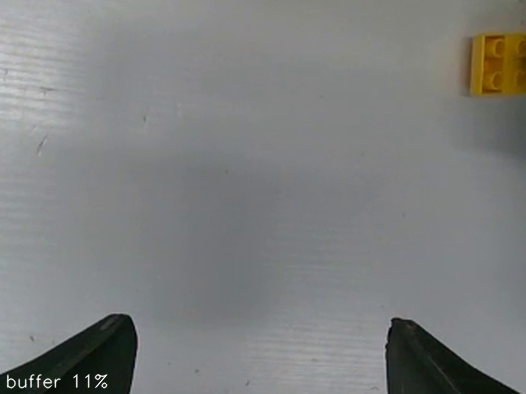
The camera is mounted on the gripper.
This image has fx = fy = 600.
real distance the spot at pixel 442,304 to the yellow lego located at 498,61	144 millimeters
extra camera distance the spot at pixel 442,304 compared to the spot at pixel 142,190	59 millimeters
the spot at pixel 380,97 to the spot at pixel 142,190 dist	137 millimeters
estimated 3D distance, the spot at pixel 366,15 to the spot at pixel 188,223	142 millimeters
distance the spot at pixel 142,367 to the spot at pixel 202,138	128 millimeters
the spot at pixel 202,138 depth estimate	308 millimeters
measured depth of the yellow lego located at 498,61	324 millimeters
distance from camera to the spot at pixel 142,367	320 millimeters
